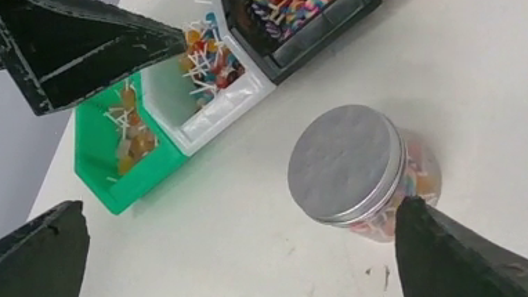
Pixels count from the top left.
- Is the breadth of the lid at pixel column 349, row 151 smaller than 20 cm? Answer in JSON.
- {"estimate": true}
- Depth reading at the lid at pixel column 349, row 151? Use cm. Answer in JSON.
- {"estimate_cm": 39.7}
